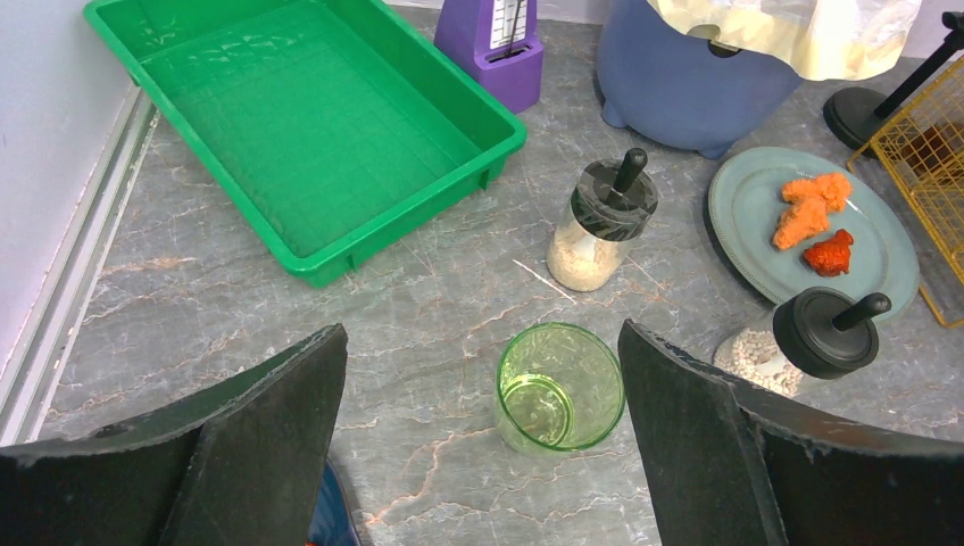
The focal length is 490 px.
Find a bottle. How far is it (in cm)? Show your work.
Pixel: (812, 341)
Edges: (788, 301), (824, 383)
Size in the image = √((824 - 788)² + (383 - 301)²) = 90 px
Actual size ≈ 6.2 cm
Depth = focal length · actual size / size in the image = 490 · 6.2 / 90 = 33.8 cm
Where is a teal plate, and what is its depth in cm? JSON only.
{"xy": [748, 205], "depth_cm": 51.1}
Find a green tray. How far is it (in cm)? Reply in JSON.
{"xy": [342, 130], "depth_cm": 49.8}
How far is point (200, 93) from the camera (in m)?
0.497
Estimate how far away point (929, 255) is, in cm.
52.4
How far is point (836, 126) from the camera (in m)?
0.600
